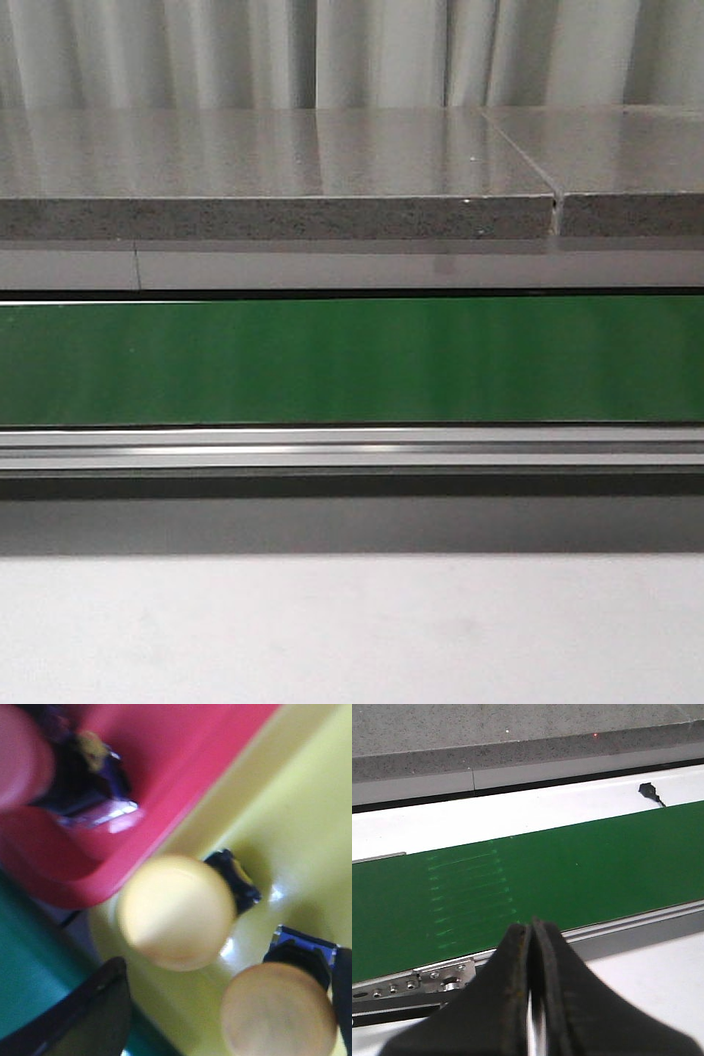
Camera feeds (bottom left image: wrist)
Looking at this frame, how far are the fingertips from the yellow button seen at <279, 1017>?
approximately 1.7 cm
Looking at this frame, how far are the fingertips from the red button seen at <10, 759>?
approximately 10.7 cm
